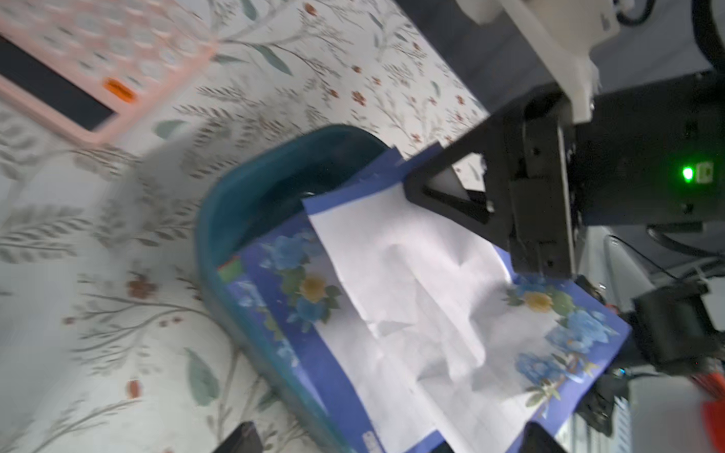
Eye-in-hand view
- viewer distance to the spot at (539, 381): 15.2 cm
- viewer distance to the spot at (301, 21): 37.1 cm
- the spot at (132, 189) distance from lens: 22.1 cm
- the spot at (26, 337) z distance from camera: 17.0 cm
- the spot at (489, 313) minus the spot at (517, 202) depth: 4.9 cm
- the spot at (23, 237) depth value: 18.5 cm
